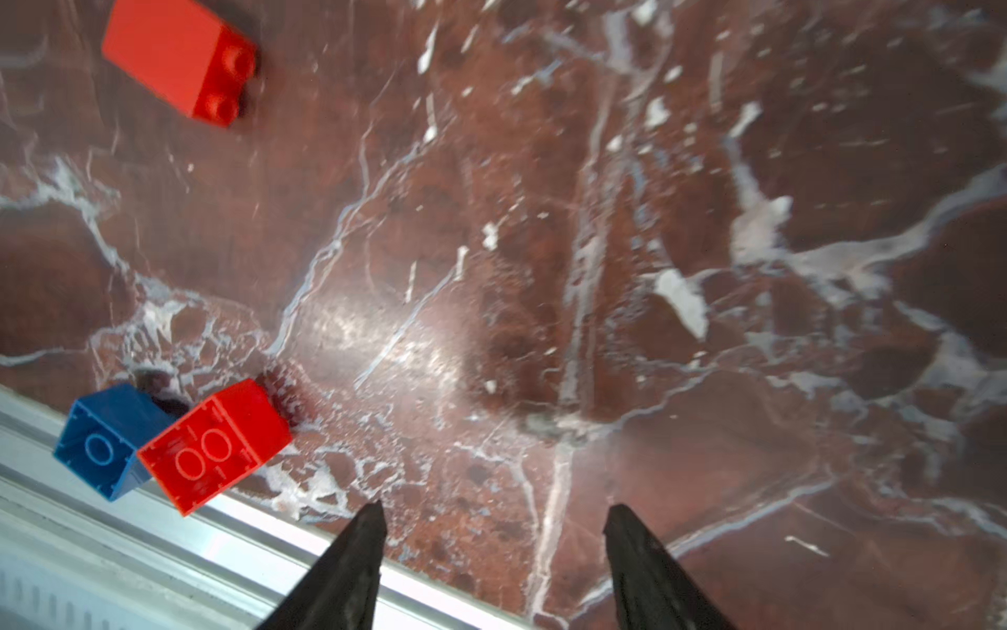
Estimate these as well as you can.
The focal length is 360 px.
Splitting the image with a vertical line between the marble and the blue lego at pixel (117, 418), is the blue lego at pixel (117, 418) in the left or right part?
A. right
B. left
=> B
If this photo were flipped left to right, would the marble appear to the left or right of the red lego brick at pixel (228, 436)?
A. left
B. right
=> A
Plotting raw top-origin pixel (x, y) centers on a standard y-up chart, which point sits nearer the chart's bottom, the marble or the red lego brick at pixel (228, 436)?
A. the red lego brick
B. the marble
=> B
